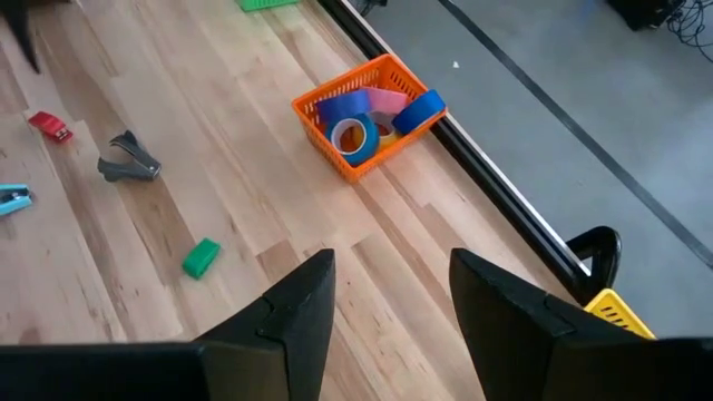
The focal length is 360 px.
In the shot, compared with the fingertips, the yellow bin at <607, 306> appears lower.
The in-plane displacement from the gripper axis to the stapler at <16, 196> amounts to 35.5 cm to the left and 6.5 cm down.
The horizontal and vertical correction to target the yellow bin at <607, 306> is 23.5 cm to the right and 17.1 cm down.
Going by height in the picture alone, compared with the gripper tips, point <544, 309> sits lower.
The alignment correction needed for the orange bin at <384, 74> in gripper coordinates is 1.7 cm to the right and 4.5 cm up.
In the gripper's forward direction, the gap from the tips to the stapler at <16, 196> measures 23.6 cm.
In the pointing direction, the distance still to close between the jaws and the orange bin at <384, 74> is 40.2 cm.
